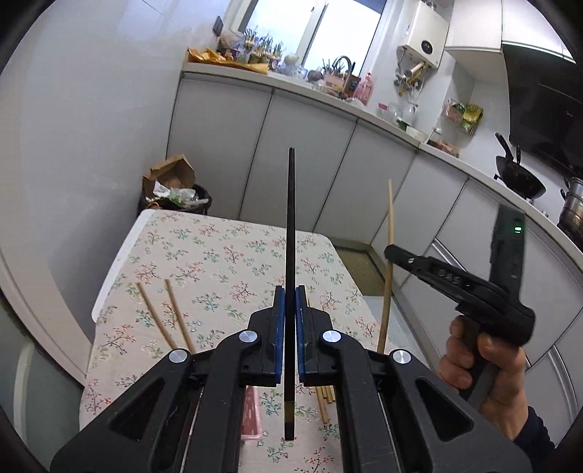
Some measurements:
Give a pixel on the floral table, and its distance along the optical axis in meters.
[219, 255], 0.512 m

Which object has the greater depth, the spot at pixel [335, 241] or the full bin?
spot at pixel [335, 241]

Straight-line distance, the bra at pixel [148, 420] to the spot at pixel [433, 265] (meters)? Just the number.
No bra in view

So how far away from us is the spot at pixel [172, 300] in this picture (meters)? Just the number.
0.357

